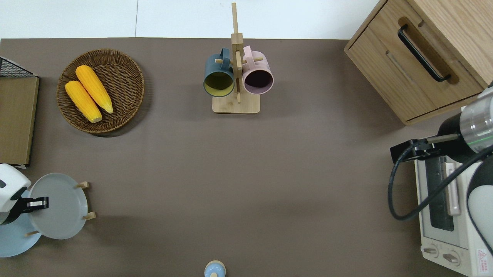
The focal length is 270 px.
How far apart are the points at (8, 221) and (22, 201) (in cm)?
4.4
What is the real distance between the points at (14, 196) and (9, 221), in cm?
8.4
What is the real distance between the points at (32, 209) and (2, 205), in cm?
15.0
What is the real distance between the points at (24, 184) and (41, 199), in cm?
11.4
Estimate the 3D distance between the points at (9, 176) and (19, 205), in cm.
8.7
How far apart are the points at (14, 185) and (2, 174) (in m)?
0.03
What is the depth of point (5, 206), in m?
0.50
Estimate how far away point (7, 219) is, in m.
0.54
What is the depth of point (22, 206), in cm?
57.1
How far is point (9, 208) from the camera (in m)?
0.51
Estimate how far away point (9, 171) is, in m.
0.52
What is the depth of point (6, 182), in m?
0.51
